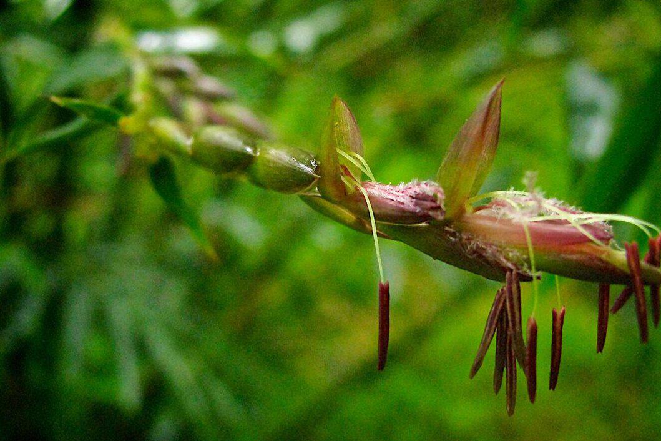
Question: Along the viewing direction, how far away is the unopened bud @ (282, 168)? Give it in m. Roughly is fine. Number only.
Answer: 0.05

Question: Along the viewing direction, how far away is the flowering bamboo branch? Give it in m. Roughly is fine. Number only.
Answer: 0.05

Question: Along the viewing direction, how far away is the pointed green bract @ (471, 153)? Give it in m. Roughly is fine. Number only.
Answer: 0.04

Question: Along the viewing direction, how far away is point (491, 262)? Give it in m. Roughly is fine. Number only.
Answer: 0.05

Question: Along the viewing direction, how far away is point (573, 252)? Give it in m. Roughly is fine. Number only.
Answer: 0.04

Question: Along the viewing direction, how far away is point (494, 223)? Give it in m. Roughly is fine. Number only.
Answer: 0.05

